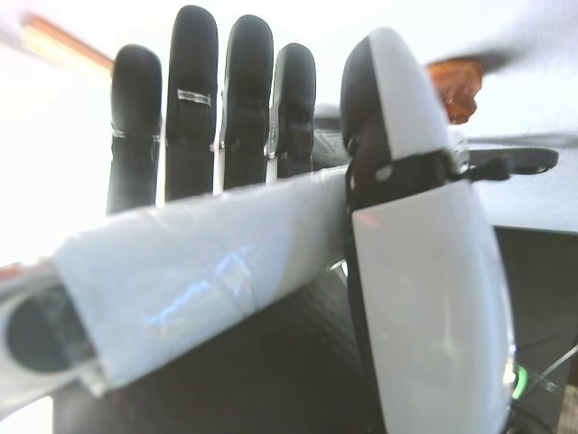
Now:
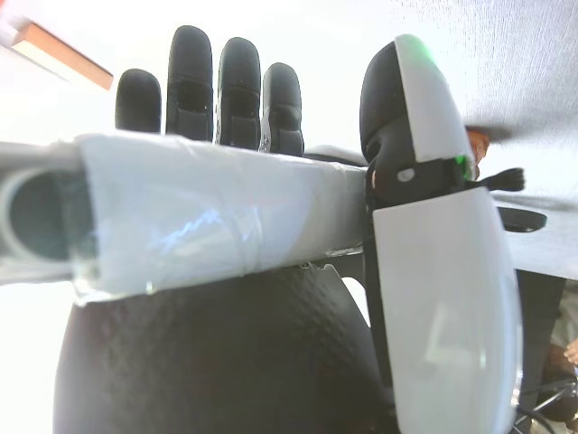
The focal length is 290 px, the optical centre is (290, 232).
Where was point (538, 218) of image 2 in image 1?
[551, 156]
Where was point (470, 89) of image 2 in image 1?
[455, 13]
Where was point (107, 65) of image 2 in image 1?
[109, 52]
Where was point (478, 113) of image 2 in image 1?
[468, 40]
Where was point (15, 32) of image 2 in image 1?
[22, 29]
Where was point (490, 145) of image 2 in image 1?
[485, 75]
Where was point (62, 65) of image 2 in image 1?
[68, 56]
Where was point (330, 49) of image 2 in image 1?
out of view
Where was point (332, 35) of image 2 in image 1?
out of view
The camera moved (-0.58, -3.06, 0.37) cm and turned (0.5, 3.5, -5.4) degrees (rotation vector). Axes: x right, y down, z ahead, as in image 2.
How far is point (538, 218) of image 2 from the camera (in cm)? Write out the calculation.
Same point in image 1: (551, 156)
Lens distortion: too large to triangulate
Depth ≈ 24.1 cm
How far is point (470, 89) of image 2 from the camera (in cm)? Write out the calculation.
Same point in image 1: (455, 13)
Lens distortion: too large to triangulate
Depth ≈ 14.6 cm
